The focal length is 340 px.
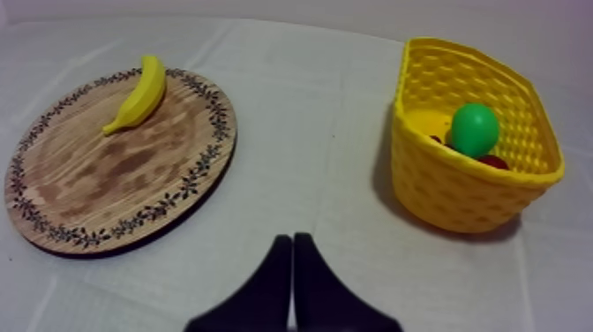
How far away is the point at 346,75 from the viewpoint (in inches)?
19.33

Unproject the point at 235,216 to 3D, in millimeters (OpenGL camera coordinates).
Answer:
(-66, -45, -312)

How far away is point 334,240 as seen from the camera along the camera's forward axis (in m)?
0.30

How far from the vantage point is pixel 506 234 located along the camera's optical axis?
319 mm

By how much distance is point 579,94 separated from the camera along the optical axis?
0.57 m

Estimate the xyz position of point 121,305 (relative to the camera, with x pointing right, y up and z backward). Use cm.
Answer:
(-15.3, -11.4, -23.7)

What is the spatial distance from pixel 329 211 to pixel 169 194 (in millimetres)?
154

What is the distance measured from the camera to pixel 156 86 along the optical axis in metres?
0.39

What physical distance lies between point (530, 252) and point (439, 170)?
0.17 m

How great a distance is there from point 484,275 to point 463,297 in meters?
0.04

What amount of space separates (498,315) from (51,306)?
40.0 centimetres

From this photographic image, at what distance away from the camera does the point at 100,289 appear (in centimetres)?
24.3

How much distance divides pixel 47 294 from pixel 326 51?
0.51m

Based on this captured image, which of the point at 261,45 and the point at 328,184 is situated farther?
the point at 261,45

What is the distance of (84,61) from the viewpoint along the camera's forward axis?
0.49 metres

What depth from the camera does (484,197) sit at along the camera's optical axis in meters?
0.25

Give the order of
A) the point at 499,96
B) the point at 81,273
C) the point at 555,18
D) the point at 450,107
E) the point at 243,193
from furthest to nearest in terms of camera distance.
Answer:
the point at 555,18
the point at 450,107
the point at 499,96
the point at 243,193
the point at 81,273

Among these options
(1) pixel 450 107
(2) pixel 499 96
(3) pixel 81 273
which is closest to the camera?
(3) pixel 81 273

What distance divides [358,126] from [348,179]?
0.09m

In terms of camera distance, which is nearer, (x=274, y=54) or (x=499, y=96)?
(x=499, y=96)

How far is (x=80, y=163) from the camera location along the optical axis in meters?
0.34

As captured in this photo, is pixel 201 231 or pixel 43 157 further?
pixel 43 157

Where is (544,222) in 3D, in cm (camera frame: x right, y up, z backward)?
(28.4, -6.5, -33.3)
